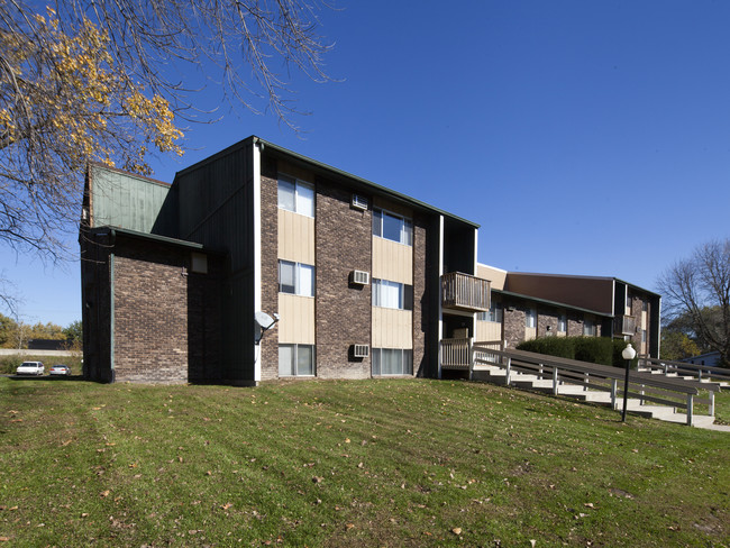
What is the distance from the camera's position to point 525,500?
5840 millimetres

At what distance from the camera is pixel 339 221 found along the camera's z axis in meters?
16.0

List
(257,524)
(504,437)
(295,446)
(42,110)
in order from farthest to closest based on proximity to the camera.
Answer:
(504,437)
(295,446)
(42,110)
(257,524)

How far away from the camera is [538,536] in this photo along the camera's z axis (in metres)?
4.89

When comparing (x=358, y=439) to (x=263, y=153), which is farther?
(x=263, y=153)

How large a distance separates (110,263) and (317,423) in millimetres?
7542

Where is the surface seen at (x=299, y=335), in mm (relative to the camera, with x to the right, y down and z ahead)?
(-2030, 1891, 14438)

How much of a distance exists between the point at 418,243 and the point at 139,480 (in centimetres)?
1492

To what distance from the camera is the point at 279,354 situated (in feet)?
45.5

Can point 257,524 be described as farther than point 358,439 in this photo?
No

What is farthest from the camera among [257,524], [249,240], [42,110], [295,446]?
[249,240]

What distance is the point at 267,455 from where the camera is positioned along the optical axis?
6684mm

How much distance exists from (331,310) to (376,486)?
9830 mm

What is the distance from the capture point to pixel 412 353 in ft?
61.0

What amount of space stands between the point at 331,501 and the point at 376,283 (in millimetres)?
12188

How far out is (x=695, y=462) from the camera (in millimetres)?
8672

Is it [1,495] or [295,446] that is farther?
[295,446]

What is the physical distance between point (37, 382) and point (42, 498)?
31.1ft

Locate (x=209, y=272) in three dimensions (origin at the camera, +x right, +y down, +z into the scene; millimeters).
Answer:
(-4853, -53, 14578)

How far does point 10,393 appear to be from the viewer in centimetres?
1046

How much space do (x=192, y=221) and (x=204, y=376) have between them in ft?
18.4

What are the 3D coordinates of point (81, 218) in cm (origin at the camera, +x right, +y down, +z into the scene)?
(-409, -80, 674)

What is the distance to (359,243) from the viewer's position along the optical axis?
16.6m
